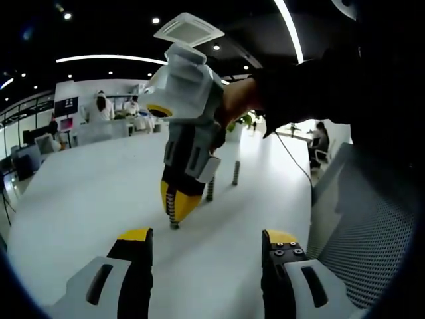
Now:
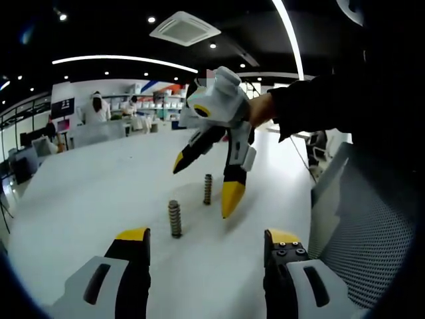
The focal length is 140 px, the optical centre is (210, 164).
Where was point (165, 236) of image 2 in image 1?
[166, 234]
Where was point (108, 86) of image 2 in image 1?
[112, 85]
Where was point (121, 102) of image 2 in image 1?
[125, 101]
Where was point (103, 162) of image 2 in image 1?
[106, 160]
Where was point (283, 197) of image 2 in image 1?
[282, 197]
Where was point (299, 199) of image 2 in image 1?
[300, 200]
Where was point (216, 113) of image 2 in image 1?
moved
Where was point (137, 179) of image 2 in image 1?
[140, 177]
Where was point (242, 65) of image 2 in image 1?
[246, 67]
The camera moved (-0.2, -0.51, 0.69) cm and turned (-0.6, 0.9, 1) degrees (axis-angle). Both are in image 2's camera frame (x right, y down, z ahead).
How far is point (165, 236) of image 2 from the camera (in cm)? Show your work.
In image 1: (166, 234)
Lens distortion: too large to triangulate
Estimated depth ~ 17.1 cm
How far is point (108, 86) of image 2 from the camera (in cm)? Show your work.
In image 1: (112, 85)
Lens distortion: too large to triangulate
Estimated depth ~ 313.7 cm
